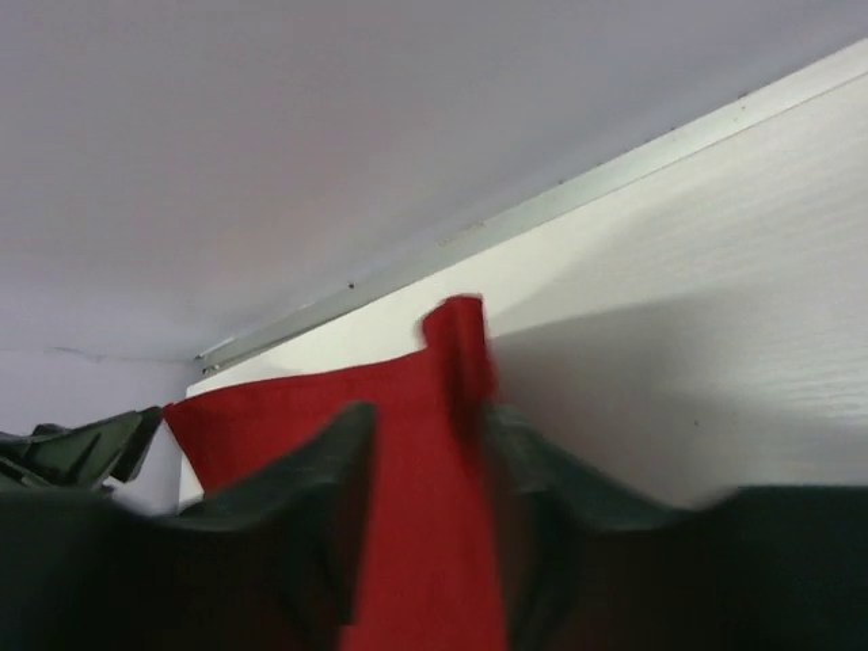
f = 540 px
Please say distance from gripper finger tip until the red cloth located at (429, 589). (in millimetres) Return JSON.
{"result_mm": 164}

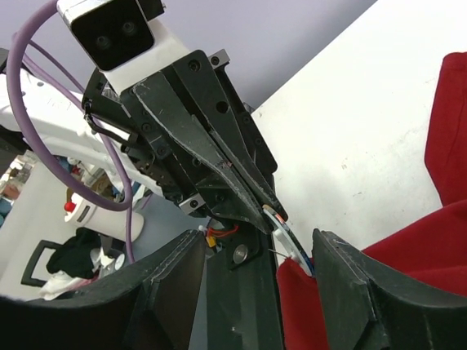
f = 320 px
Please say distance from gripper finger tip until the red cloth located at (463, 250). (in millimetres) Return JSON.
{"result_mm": 213}

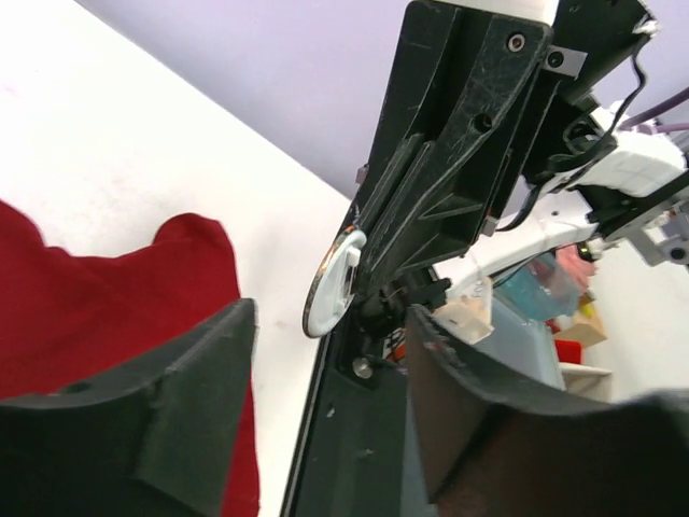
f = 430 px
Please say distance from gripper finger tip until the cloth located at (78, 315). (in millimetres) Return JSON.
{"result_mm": 328}

